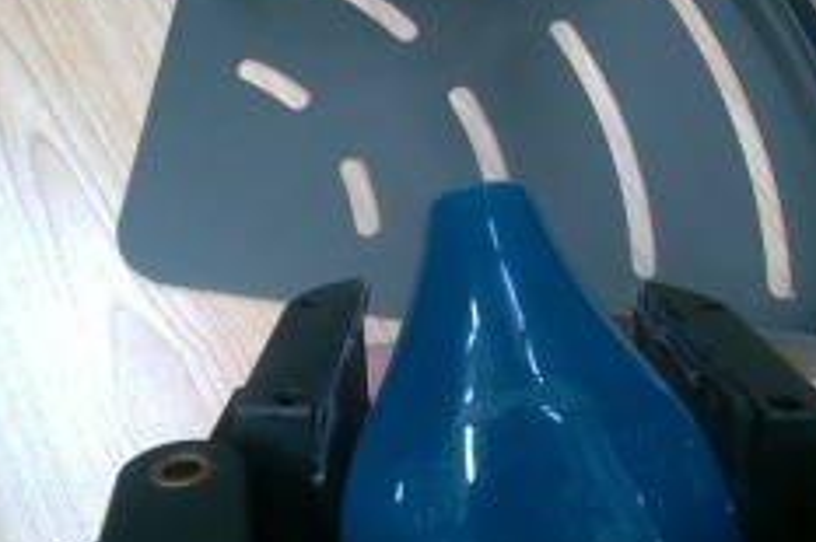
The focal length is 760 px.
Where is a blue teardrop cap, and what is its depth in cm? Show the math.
Pixel: (534, 505)
Edge pixels: (355, 456), (712, 456)
Apparent span = 712 − 355 = 357 px
Actual span ≈ 3.5 cm
Depth = focal length × actual span / apparent span = 760 × 3.5 / 357 = 7.5 cm
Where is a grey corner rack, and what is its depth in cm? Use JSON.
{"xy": [810, 138], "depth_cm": 23.4}
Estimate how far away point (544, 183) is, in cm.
22.8
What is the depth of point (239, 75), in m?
0.232
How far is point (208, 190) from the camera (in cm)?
22.2
